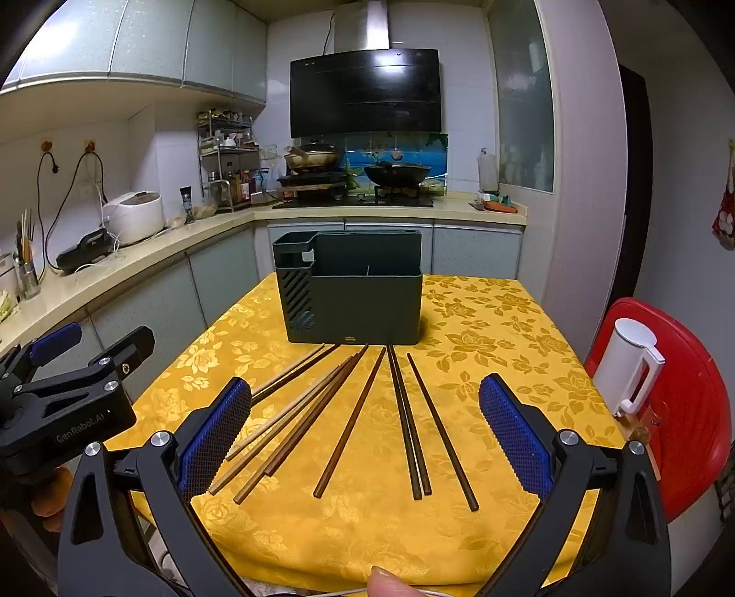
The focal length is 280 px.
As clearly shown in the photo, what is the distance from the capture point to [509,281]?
65.3 centimetres

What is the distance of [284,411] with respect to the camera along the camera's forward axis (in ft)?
1.016

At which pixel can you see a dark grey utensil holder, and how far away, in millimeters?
[363,303], 405 millimeters

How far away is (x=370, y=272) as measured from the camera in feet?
1.405

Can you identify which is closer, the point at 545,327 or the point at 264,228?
the point at 545,327

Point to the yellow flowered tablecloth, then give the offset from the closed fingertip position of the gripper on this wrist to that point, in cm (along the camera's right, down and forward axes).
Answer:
(496, 331), offset (22.8, 1.5, 32.5)

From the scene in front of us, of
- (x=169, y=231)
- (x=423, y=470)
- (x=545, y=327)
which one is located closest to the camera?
(x=423, y=470)

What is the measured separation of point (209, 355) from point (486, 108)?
1738 millimetres

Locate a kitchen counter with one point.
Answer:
[138, 257]

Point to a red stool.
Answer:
(689, 413)

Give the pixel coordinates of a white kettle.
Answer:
(630, 363)

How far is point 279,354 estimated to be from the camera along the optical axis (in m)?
0.419

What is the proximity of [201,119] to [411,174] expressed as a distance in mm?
1142

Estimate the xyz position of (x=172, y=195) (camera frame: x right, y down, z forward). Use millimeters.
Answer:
(-933, -514, 1074)

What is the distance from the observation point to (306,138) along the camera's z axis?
149.5cm

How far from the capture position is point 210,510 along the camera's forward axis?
18.1 centimetres

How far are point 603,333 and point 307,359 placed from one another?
2.813 ft

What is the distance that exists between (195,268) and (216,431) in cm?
98.2

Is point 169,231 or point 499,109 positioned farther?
point 499,109

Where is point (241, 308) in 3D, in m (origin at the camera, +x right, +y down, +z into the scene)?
(-0.260, 0.015, 0.560)

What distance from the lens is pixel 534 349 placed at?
396mm

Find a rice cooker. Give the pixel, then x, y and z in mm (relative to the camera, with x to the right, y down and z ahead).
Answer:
(133, 216), at (-907, -334, 797)

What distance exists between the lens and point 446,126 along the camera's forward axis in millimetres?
1341
